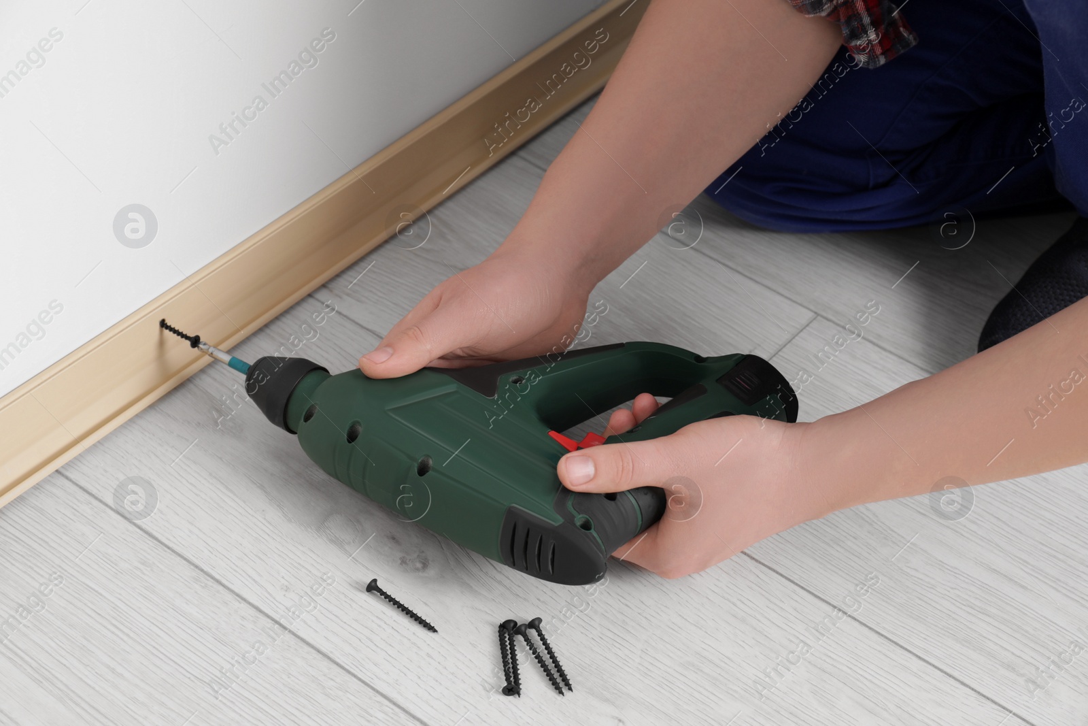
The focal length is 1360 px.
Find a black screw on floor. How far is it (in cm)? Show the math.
Pixel: (513, 653)
Edges: (507, 620), (518, 697)
Size in the image = √((518 − 507)² + (697 − 620)²) = 78 px
Real size ≈ 3.7 cm
Depth = focal length × real size / size in the image = 1360 × 3.7 / 78 = 64.5 cm
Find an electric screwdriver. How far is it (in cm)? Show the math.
Pixel: (504, 442)
Edges: (160, 324), (791, 420)
Size in the image = √((791 − 160)² + (420 − 324)²) = 638 px
Real size ≈ 30.0 cm
Depth = focal length × real size / size in the image = 1360 × 30.0 / 638 = 63.9 cm
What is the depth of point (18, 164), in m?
0.610
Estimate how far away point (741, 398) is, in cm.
68.1
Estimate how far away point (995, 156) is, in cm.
80.2
